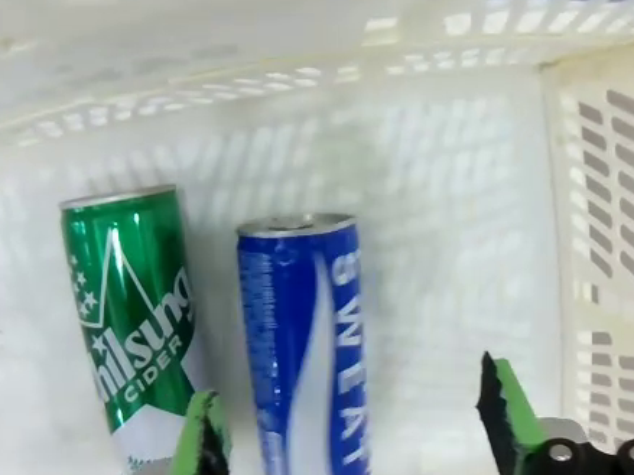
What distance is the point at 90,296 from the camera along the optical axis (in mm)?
197

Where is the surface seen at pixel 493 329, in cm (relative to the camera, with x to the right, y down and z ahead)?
(9.3, 4.9, 26.4)

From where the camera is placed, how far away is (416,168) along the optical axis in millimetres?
248

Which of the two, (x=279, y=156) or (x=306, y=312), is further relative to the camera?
(x=279, y=156)

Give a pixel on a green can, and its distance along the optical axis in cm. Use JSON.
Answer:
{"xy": [135, 314], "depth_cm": 19.8}

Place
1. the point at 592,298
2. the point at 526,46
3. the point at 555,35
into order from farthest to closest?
the point at 592,298 > the point at 526,46 > the point at 555,35

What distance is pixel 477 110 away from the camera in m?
0.245

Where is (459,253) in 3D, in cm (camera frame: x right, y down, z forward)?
(7.2, 0.8, 25.6)

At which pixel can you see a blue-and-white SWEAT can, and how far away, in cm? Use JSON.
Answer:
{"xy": [301, 357], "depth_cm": 20.0}

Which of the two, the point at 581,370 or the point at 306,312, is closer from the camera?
the point at 306,312

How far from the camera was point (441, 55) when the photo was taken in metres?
0.190

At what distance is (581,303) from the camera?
247 millimetres

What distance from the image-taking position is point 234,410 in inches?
10.29

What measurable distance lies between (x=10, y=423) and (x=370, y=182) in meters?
0.244

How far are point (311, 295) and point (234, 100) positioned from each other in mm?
101

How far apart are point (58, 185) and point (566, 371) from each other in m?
0.290

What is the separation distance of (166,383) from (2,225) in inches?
4.92

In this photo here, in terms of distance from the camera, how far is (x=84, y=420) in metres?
0.258

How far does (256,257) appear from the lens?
0.647ft
